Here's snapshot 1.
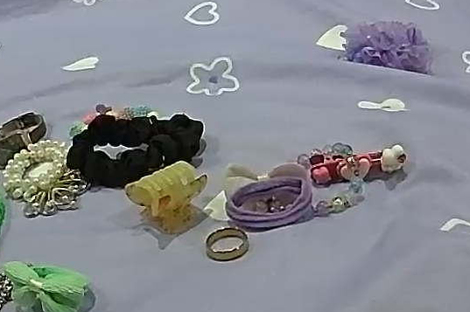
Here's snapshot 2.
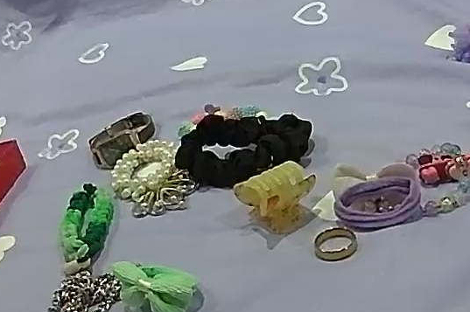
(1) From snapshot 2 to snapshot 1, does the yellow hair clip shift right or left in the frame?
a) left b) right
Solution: a)
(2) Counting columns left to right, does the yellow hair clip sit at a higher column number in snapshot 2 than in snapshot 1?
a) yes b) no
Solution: a)
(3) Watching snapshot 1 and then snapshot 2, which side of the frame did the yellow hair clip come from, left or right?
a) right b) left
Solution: b)
